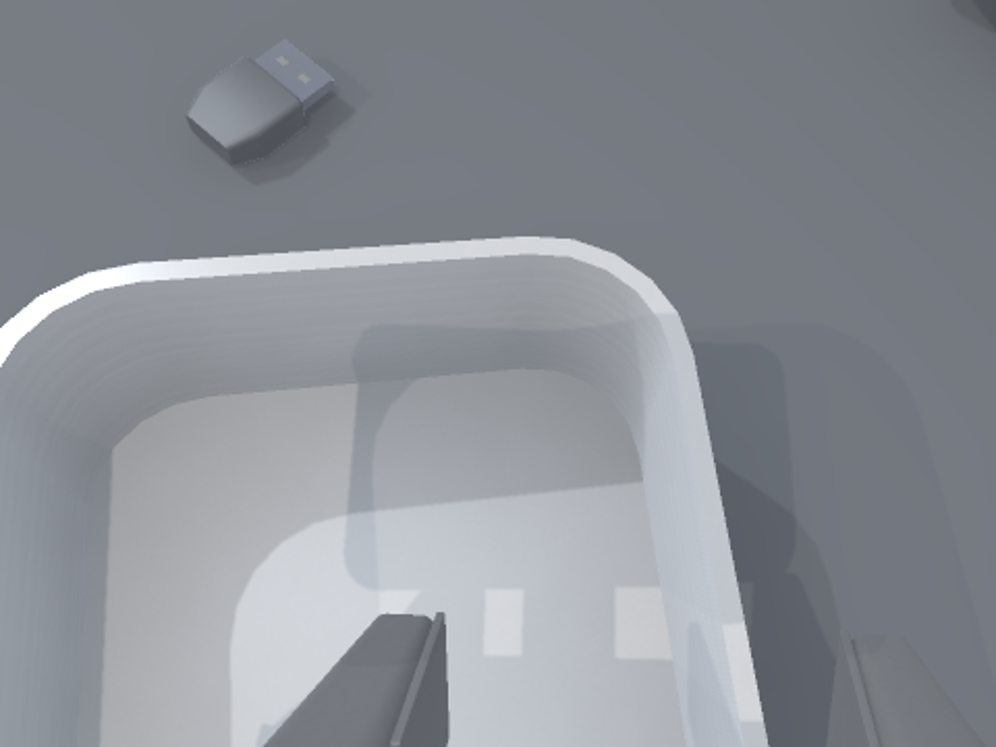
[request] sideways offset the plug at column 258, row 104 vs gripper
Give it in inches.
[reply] left: 3in
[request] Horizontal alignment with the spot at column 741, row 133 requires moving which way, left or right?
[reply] right
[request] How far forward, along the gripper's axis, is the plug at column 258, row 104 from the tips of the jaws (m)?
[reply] ~0.11m
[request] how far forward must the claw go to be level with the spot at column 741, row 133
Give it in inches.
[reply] ~5in
